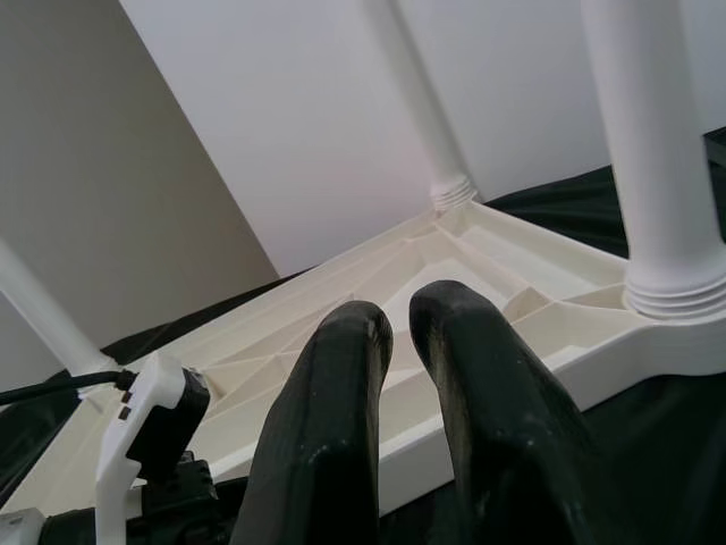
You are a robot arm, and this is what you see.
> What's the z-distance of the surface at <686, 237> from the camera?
Close to 20.5 centimetres.
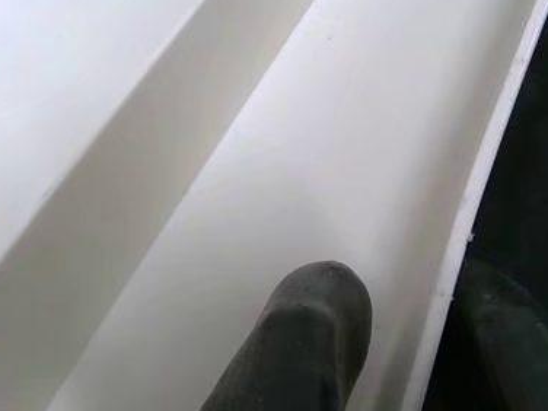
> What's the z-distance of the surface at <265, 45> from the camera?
Close to 16.0 centimetres.
